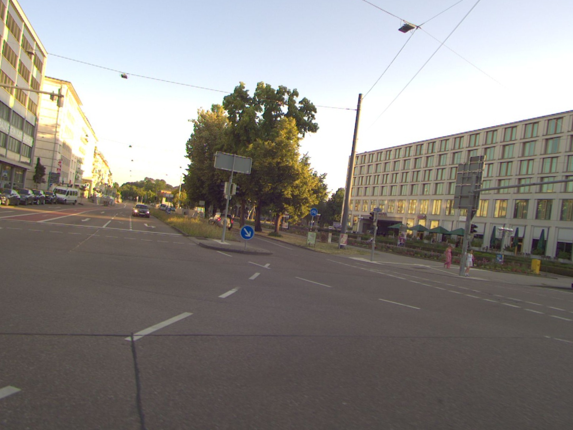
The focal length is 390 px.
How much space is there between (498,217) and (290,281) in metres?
67.2

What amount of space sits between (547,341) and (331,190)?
34450 mm

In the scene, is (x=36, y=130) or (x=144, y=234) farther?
(x=36, y=130)

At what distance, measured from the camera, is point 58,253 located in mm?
10052

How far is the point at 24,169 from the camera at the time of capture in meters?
63.3

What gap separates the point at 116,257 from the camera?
10650 mm

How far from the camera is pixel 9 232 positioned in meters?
14.0

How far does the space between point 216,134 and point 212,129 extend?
4.54 ft

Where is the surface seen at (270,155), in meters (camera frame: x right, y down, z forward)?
(-1.55, -5.51, 37.73)

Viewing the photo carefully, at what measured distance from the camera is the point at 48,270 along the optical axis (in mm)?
7671

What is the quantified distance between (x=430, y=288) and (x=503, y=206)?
62.0 m

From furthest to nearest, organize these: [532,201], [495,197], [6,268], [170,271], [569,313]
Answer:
1. [495,197]
2. [532,201]
3. [569,313]
4. [170,271]
5. [6,268]

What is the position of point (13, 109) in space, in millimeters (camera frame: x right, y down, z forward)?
(-35821, -13310, 52170)

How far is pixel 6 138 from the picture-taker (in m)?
51.7

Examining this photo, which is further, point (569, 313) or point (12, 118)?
point (12, 118)

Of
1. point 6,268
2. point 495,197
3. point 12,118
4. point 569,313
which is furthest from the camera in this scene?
point 495,197

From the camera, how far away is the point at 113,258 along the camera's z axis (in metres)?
10.4

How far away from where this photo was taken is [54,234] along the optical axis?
15.0 meters

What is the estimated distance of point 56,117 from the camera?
7856 cm

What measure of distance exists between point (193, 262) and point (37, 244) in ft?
14.6

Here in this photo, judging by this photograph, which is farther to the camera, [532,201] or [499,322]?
[532,201]

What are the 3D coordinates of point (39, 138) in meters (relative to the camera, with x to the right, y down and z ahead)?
(-48.26, -14.31, 77.64)

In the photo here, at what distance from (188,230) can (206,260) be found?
1301 centimetres
